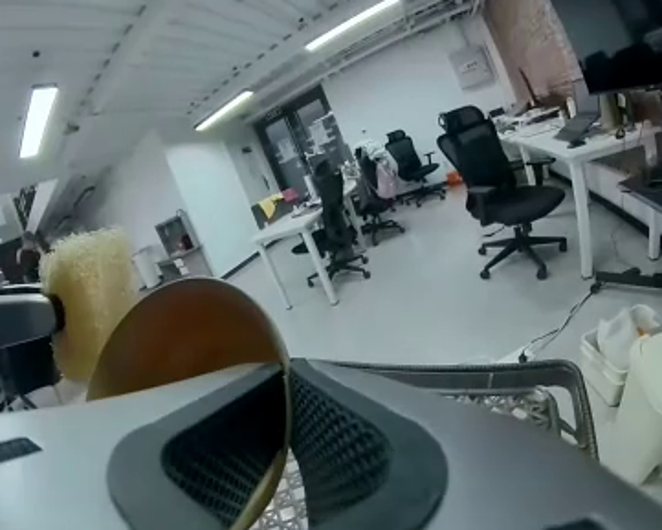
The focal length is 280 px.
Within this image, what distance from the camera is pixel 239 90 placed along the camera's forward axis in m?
3.31

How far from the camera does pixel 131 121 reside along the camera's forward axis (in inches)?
111.96

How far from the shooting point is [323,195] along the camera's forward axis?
2.29 metres

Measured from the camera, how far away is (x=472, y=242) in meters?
2.39

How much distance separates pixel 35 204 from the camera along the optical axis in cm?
358.5

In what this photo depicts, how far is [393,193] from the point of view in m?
3.06

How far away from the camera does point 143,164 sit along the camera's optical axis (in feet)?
11.88

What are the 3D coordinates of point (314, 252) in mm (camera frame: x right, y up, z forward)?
(-129, 100, 2201)

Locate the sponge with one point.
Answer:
(88, 290)

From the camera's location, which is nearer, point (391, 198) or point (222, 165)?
point (391, 198)

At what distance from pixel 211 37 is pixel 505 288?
339.4 cm

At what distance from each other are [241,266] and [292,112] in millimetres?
3039

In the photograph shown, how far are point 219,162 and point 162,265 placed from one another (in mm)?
2060

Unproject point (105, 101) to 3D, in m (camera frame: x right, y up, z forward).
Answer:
(-2.171, 1.551, 1.853)

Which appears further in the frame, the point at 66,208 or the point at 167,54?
the point at 66,208

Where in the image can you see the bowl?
[180,332]

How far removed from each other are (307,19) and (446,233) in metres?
2.93

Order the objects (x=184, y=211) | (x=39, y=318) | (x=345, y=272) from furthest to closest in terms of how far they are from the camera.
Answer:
1. (x=184, y=211)
2. (x=345, y=272)
3. (x=39, y=318)

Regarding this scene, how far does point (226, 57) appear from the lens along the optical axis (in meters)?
2.61
